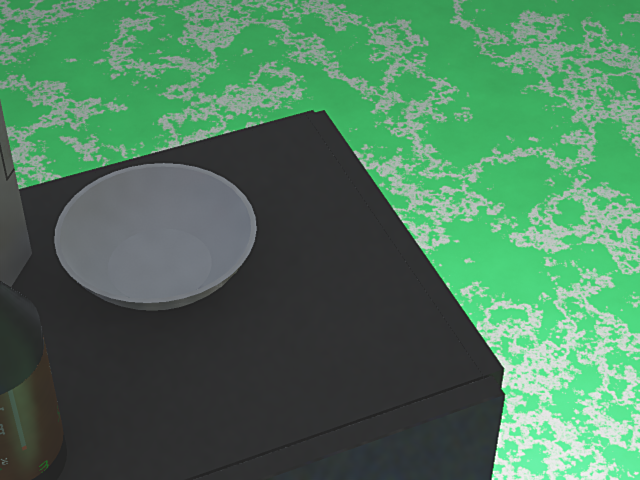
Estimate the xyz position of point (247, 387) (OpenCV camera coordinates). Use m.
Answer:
(-0.038, 0.077, 0.694)

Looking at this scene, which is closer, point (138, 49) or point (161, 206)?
point (161, 206)

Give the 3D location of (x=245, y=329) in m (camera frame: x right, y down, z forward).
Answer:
(-0.041, 0.049, 0.723)

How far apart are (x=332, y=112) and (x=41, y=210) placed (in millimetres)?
1000

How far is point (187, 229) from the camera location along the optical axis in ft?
2.53

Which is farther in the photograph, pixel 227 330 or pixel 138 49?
pixel 138 49

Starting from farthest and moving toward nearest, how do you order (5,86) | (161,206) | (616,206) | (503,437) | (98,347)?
(5,86) → (616,206) → (503,437) → (161,206) → (98,347)

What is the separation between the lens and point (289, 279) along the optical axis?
750 millimetres

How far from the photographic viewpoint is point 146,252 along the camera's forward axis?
0.76 metres

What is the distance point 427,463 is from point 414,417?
0.04 meters

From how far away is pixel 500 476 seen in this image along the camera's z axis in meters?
1.34

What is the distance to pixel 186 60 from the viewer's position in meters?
1.84

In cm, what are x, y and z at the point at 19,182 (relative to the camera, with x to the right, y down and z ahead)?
(-37.6, -7.2, 165.8)

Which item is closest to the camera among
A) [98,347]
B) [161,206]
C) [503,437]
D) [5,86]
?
[98,347]

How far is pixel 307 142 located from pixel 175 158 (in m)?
0.08

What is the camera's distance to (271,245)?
2.525 feet

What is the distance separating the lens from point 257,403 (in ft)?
2.25

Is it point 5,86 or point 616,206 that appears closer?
point 616,206

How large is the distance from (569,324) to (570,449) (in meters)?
0.17

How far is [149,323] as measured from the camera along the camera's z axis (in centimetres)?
72.6

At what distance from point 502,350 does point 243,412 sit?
2.687 feet

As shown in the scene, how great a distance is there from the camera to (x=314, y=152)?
829 millimetres

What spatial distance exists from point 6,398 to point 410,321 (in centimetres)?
23.6
